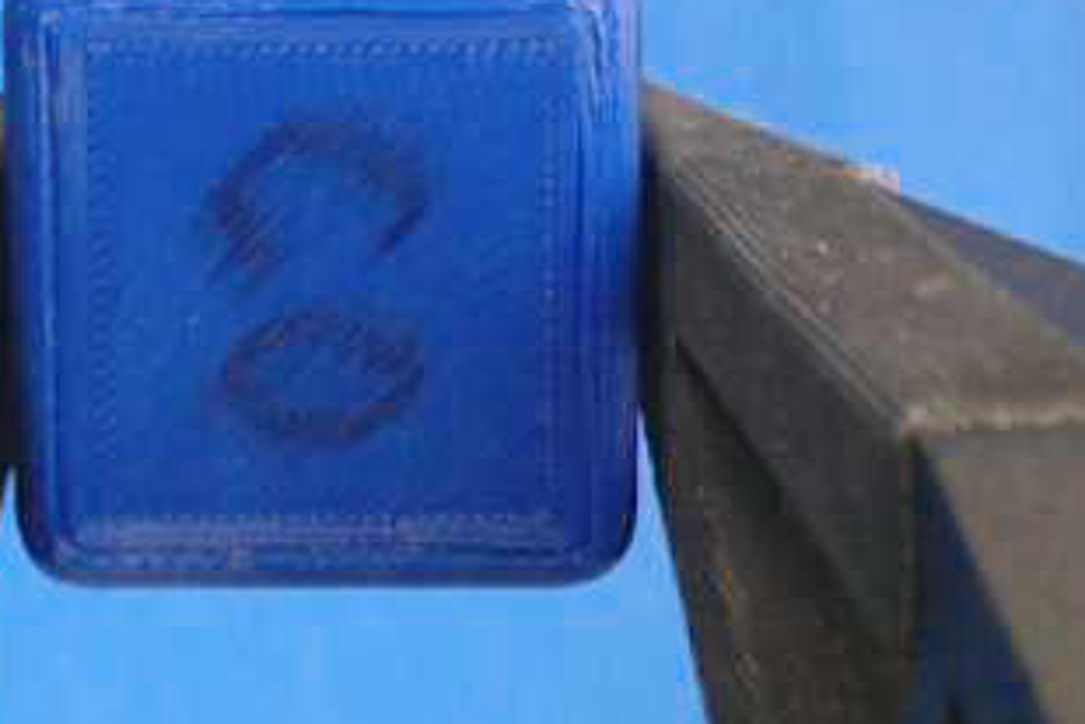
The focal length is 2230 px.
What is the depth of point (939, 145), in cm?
31.0
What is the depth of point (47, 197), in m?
0.131
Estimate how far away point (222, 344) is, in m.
0.131
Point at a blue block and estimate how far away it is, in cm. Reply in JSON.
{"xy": [323, 243], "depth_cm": 13.1}
